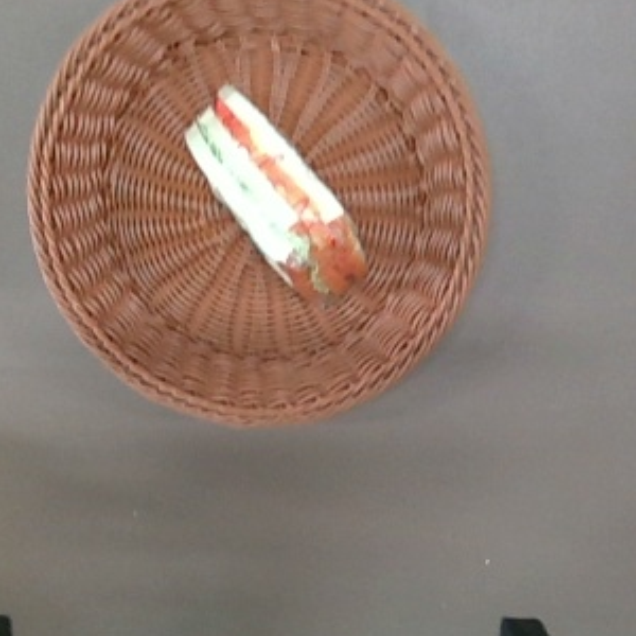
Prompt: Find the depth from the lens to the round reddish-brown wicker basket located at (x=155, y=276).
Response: Around 57.7cm.

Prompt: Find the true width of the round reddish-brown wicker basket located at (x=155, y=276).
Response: 29.1cm, roughly.

